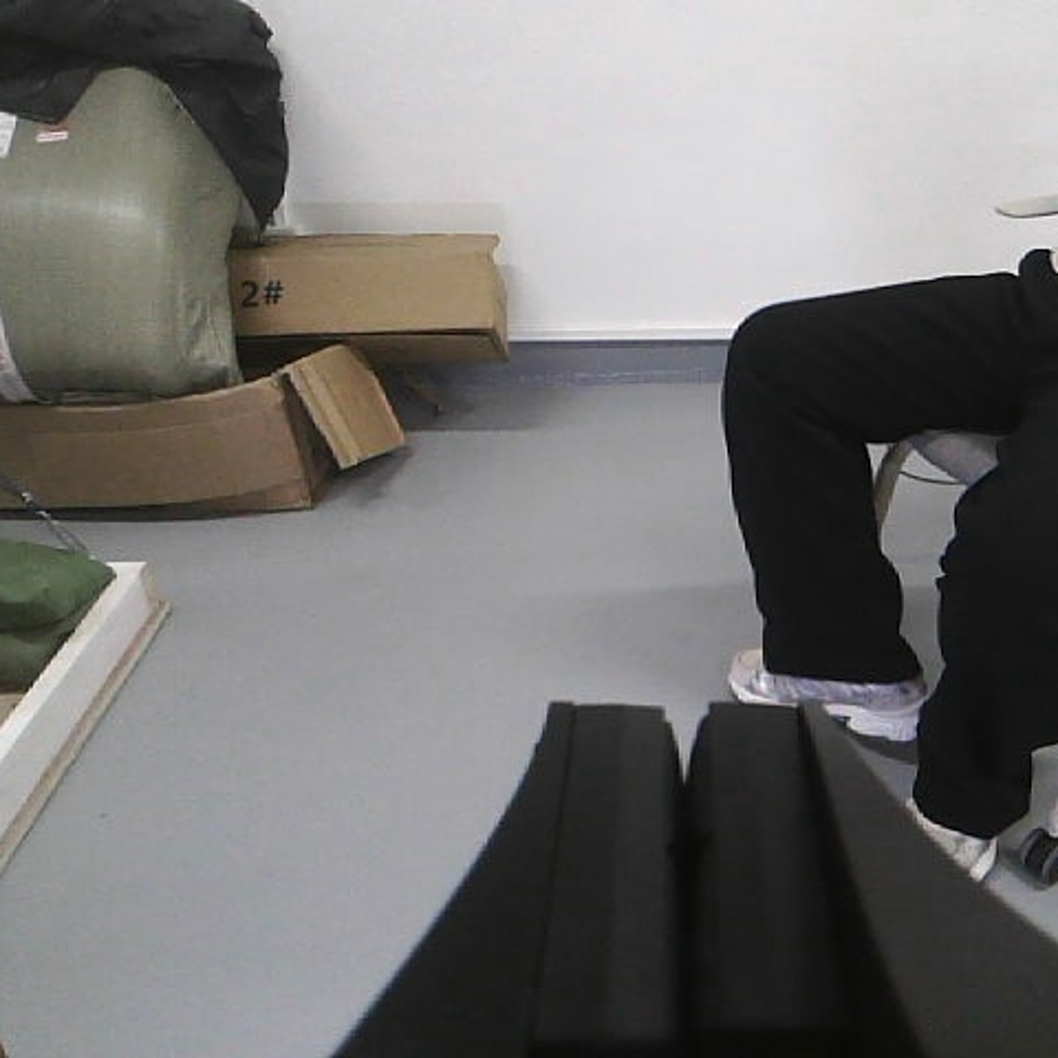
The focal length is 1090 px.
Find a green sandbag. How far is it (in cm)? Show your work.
Location: (115, 208)
Opposite edges: (115, 69), (115, 400)
Span in pixels = 400 - 69 = 331 px
Physical span ~ 56.9 cm
Distance from the camera = focal length * physical span / span in pixels = 1090 * 56.9 / 331 = 187.4 cm
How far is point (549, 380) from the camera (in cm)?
246.1
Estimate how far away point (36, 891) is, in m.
1.227
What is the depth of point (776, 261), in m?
2.313
